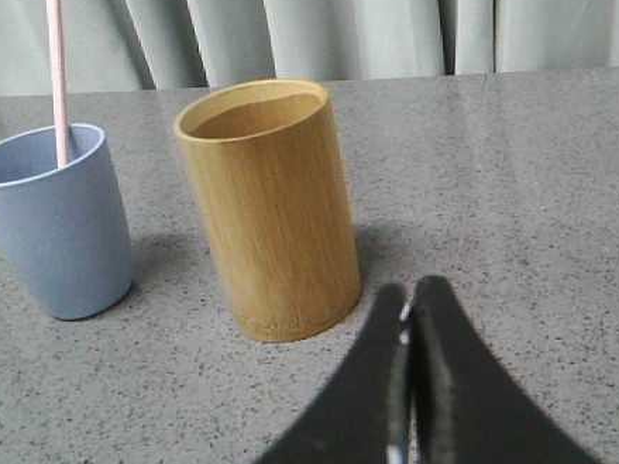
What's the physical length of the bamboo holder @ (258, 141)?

147 millimeters

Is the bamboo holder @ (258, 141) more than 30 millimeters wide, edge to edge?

yes

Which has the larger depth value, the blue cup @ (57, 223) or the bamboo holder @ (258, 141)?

the blue cup

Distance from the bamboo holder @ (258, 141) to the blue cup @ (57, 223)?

145 millimeters

